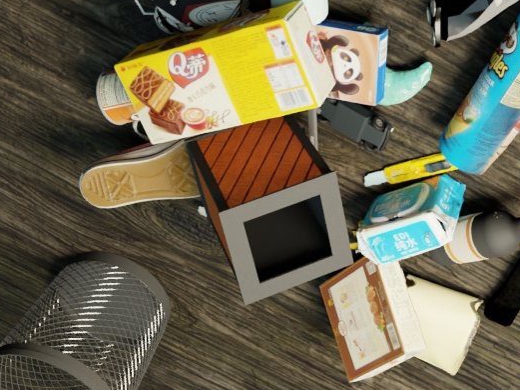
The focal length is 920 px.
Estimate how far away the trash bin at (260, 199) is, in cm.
112.8
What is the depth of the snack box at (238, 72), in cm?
104.4
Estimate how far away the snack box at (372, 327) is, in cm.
124.8
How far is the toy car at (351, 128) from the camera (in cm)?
114.0
